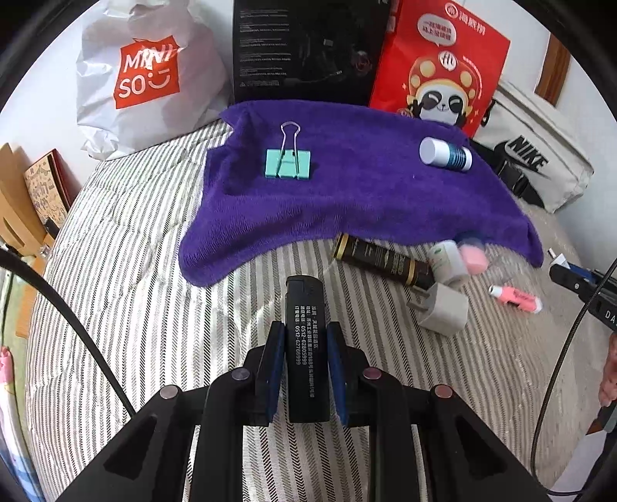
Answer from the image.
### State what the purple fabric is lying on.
The striped cloth

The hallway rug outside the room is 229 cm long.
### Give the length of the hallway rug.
The hallway rug is 229 cm long.

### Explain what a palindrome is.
A palindrome is a word or phrase that reads the same forwards and backwards.

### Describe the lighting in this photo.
Bright and fairly even

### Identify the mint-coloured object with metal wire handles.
It is a binder clip.

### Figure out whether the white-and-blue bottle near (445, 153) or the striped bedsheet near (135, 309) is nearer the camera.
The striped bedsheet

